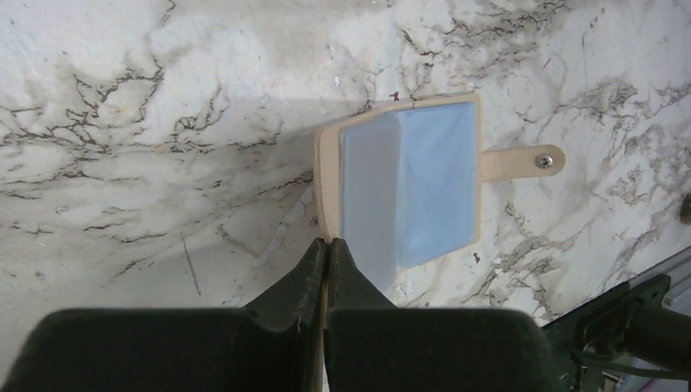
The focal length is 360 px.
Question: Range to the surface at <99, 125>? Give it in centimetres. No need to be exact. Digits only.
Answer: 14

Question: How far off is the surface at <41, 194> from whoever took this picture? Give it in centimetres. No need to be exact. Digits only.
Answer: 13

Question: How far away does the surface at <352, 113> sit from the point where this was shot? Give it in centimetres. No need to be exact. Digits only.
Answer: 20

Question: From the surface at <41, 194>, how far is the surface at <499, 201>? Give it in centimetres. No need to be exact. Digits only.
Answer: 27

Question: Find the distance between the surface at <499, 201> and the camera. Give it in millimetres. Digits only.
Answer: 268

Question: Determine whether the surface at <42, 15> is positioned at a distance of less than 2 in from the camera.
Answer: No

